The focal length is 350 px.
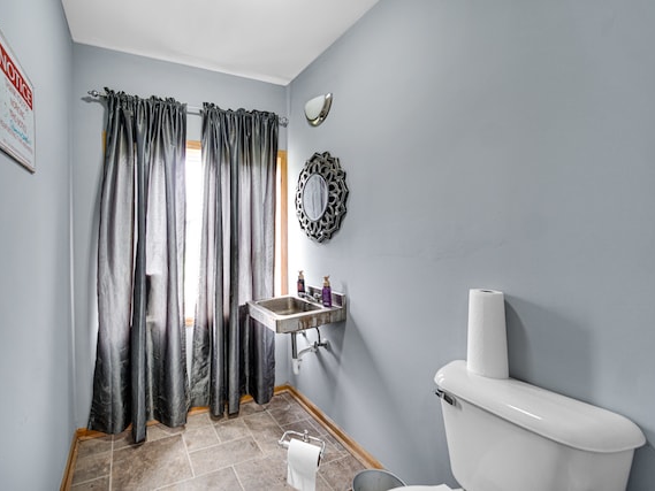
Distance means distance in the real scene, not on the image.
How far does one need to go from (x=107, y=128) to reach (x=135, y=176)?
1.17 ft

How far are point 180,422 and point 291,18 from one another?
2.69 m

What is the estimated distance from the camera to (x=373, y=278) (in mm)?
1960

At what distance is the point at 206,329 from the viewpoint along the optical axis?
99.7 inches

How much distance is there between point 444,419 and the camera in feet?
4.27

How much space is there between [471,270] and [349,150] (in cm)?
108

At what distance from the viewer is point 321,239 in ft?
7.78

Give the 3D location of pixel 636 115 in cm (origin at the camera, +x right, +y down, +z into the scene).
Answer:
(84, -36, 98)

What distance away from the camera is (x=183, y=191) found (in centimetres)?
242

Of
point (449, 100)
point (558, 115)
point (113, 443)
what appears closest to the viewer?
point (558, 115)

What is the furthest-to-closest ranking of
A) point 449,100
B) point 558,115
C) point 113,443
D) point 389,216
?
1. point 113,443
2. point 389,216
3. point 449,100
4. point 558,115

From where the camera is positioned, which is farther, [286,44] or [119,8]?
[286,44]

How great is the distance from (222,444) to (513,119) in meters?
2.39

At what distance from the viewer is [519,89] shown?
1259 mm

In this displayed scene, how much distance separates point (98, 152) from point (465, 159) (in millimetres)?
2238

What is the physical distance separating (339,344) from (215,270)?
1.03 metres

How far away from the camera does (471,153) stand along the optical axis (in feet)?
4.69

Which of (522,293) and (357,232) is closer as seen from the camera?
(522,293)

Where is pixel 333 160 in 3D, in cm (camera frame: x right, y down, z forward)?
(4, -55, 225)

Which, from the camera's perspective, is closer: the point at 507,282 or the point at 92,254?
the point at 507,282

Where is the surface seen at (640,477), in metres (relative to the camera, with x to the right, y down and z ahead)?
(0.86, 0.64, 0.98)

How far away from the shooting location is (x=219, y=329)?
2511 mm

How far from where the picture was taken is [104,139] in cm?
226
